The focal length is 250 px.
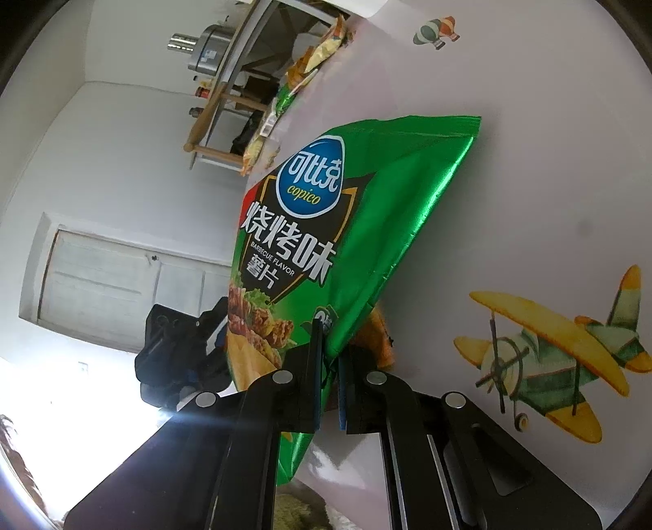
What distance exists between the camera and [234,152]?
1.482 metres

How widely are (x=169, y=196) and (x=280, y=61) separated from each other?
1.437m

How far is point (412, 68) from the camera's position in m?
0.104

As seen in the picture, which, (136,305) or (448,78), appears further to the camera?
(136,305)

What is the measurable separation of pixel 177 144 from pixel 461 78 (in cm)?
246.0

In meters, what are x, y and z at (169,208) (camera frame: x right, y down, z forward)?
(-1.307, -0.476, 1.659)

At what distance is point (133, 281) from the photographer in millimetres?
1502

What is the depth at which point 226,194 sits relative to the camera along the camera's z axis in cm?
199.3

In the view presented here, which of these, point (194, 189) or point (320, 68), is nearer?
point (320, 68)

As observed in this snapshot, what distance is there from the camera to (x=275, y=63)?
1.549 metres

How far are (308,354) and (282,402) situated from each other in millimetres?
24

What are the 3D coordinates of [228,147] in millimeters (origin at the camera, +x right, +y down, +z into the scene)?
(-912, -1056, 1874)

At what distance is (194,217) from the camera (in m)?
1.791

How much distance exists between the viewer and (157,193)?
1600mm

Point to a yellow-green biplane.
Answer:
(562,359)

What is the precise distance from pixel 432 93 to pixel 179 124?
8.574 ft

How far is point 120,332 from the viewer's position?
1363 millimetres

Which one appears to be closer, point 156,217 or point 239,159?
point 239,159
